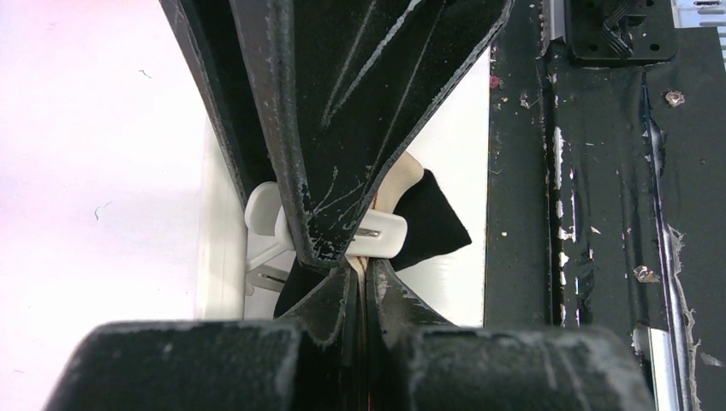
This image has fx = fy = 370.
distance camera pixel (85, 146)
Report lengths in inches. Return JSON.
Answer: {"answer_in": 13}
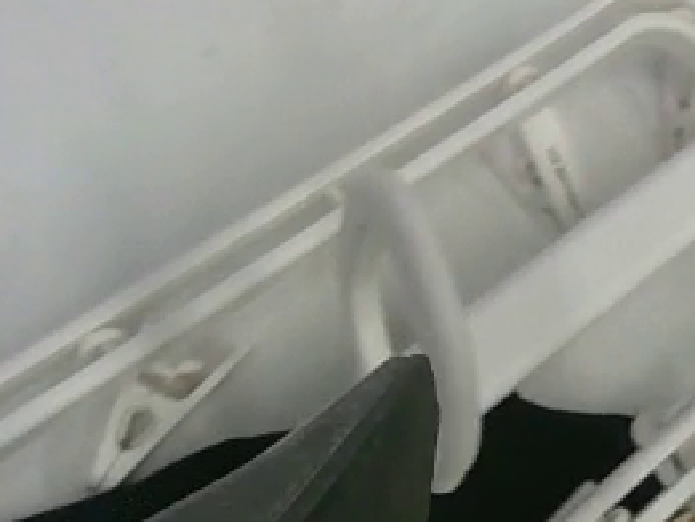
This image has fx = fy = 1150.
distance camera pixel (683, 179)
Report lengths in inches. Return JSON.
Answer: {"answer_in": 13}
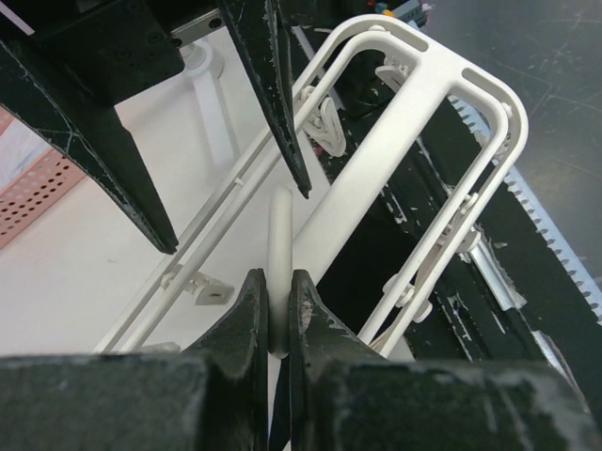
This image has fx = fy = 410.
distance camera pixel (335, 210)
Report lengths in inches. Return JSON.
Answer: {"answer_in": 9}
